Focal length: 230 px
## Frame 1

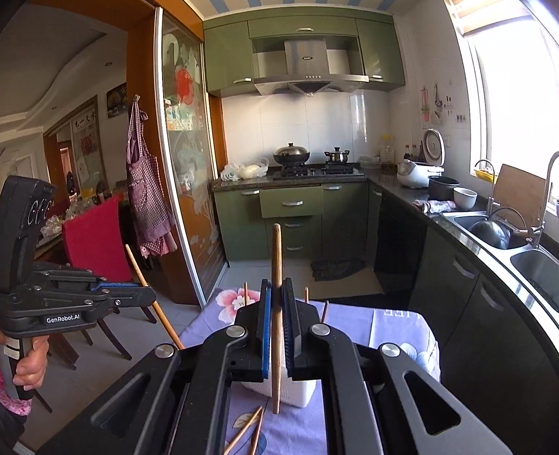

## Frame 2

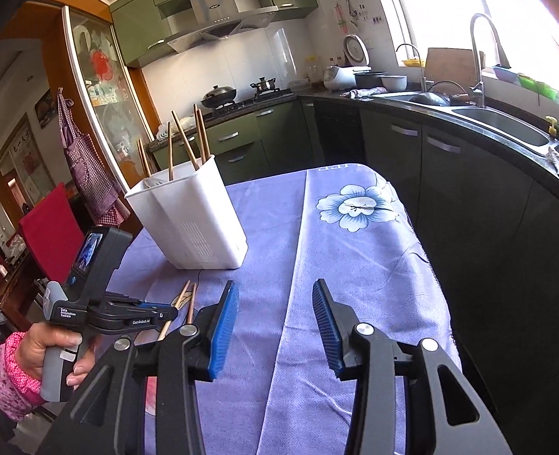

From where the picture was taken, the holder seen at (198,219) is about 0.27 m away.
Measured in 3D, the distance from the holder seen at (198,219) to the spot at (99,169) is 1.27 m.
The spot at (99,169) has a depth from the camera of 1.00 m.
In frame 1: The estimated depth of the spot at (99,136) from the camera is 2.12 m.
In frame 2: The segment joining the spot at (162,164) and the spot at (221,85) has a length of 0.98 m.
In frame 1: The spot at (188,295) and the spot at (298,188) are 1.16 m apart.
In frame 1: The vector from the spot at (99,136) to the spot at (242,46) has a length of 2.21 m.
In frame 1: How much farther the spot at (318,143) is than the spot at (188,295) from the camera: 0.57 m.
